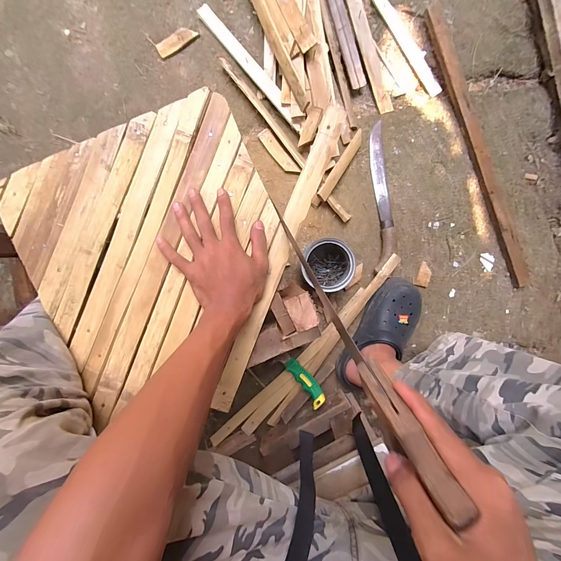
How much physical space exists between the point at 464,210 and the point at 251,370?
63.9 centimetres

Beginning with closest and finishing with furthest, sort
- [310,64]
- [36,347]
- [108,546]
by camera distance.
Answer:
[108,546], [36,347], [310,64]

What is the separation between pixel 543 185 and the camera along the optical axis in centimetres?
69.6

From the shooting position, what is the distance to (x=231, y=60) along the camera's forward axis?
66.3 centimetres

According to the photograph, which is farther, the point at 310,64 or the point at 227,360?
the point at 310,64

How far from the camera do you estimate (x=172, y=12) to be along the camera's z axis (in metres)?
0.671

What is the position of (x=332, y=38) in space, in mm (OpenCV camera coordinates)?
(119, -551, 657)

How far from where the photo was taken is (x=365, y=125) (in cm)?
67.7

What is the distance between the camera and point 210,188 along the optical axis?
1.314 ft

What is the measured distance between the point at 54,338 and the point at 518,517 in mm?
496

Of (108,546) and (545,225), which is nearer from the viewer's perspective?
(108,546)

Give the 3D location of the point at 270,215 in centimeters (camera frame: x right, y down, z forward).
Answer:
(-1.4, -9.0, 40.2)

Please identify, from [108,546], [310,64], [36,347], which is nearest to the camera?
[108,546]

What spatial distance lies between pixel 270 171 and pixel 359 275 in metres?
0.326

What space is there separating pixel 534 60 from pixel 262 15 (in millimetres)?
631

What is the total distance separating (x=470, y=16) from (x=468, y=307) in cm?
67.2

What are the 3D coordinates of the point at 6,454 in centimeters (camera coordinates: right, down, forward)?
(-20.3, 12.8, 21.3)

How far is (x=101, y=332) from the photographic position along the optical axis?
0.404m

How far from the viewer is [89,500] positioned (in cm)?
17.4

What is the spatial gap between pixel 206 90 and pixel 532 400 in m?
0.606

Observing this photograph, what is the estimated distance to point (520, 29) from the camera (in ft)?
2.184

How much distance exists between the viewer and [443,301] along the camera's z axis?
2.300 ft

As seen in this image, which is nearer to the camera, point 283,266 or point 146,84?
point 283,266
